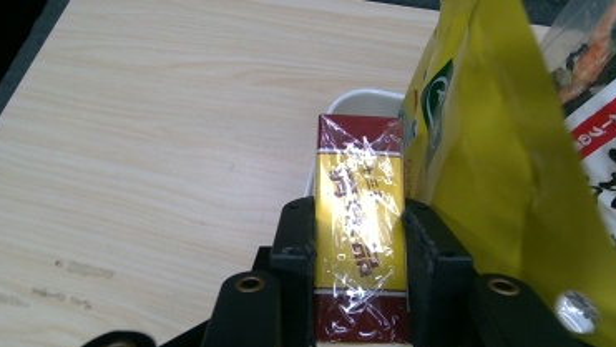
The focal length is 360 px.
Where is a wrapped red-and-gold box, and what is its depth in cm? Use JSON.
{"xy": [359, 224], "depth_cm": 9.7}
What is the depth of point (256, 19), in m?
0.360
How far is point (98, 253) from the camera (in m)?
0.286
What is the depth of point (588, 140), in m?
0.161
